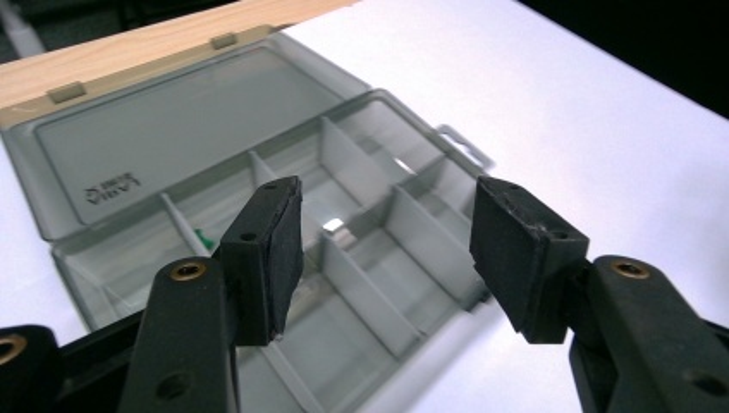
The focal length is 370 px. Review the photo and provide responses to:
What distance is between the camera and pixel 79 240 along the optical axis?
16.2cm

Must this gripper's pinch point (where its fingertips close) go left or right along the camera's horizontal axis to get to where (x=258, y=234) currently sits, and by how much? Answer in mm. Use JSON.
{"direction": "left", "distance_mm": 26}

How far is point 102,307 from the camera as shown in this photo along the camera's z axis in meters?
0.179

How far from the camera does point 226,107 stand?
26.2 centimetres

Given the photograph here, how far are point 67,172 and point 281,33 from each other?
18.9 centimetres

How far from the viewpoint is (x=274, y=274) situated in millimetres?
79

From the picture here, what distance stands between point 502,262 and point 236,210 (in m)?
0.170

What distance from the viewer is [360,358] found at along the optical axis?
0.185 m

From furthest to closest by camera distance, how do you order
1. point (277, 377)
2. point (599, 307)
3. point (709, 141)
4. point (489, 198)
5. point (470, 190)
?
1. point (709, 141)
2. point (470, 190)
3. point (277, 377)
4. point (489, 198)
5. point (599, 307)

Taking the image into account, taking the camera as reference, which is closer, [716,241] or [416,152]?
[416,152]

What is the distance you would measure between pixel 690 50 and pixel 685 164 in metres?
0.348

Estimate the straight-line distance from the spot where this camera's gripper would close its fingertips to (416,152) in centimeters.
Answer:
13.8

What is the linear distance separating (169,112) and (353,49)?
165 millimetres

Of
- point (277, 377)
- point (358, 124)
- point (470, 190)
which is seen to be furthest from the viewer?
point (358, 124)

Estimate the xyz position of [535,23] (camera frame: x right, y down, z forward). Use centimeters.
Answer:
(19.0, -20.4, 41.2)

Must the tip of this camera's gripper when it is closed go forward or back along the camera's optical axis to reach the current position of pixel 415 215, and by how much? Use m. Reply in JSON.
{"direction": "forward", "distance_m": 0.090}

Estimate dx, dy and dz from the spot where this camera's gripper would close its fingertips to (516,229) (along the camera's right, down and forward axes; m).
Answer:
(0.030, 0.010, -0.024)

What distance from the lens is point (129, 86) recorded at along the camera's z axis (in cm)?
26.0

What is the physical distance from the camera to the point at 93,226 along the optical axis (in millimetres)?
165

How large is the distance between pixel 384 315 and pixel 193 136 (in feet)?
0.560

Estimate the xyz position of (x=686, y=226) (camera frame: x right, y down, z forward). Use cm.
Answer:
(23.3, 1.4, 26.8)

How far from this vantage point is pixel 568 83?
351 mm

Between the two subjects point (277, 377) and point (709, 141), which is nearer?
point (277, 377)

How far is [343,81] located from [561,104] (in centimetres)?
20.1

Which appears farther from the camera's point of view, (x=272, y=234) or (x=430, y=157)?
(x=430, y=157)

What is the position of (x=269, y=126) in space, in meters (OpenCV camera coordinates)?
(-0.066, -0.055, 0.256)

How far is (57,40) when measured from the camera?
49.17 inches
